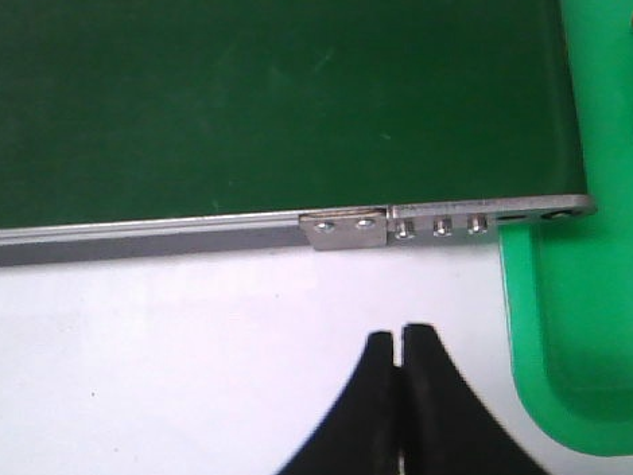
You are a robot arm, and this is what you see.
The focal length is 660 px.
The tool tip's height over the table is 18.8 centimetres.
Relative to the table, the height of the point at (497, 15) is 7.0 centimetres.
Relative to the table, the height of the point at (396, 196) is 6.9 centimetres.
